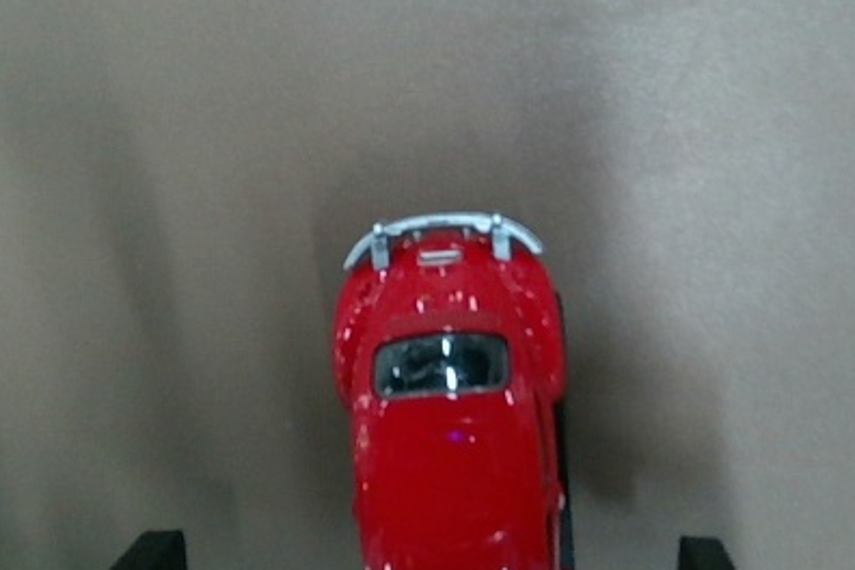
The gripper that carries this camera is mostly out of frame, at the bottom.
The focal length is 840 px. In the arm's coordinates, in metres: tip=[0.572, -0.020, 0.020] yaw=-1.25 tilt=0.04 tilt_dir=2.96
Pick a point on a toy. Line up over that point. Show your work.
Toy: at (452, 491)
Where the gripper would land: (440, 557)
Offset right in the image ≈ 0.005 m
Offset up in the image ≈ 0.028 m
Image right, in the arm's axes = (cos(yaw), sin(yaw)) = (cos(-1.25), sin(-1.25)) = (0.315, -0.949)
Image up, in the arm's axes = (-sin(yaw), cos(yaw)) = (0.949, 0.315)
Move = offset right * image right + offset up * image up = 0.005 * (0.315, -0.949) + 0.028 * (0.949, 0.315) = (0.028, 0.004) m
Target = tip + move = (0.572, -0.020) + (0.028, 0.004) = (0.600, -0.016) m
Distance to move = sqrt(0.028^2 + 0.004^2) = 0.028 m
Lined up already (within 0.02 m)? 0.028 >= 0.02, so no
